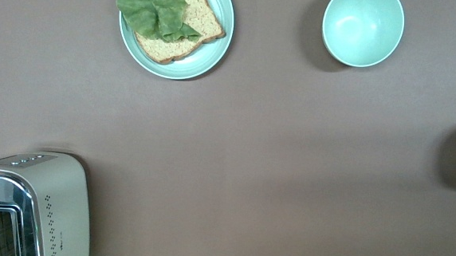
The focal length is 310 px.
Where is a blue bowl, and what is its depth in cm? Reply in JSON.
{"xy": [364, 16], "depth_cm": 54.7}
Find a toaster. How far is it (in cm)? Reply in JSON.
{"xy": [31, 201], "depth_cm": 43.6}
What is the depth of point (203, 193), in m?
0.62
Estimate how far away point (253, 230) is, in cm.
63.0
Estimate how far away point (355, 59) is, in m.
0.55
